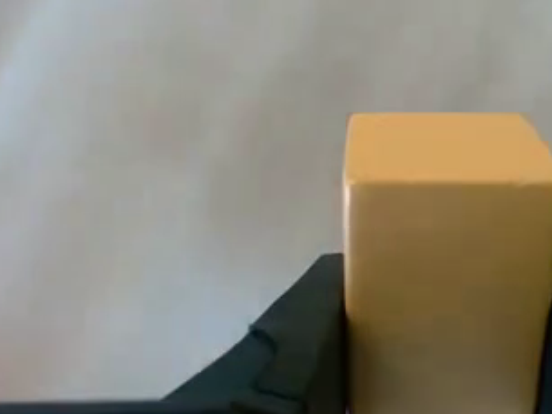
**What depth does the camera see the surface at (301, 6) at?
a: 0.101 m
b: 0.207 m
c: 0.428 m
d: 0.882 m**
b

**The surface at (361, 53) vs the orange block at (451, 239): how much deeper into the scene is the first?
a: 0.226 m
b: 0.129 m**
b

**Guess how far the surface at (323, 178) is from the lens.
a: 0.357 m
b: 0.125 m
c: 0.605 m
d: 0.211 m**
d

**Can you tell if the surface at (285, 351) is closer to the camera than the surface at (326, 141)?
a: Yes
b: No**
a

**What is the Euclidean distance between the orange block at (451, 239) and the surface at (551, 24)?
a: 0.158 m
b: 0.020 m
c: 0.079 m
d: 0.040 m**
a

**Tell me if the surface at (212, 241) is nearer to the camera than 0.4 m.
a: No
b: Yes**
b

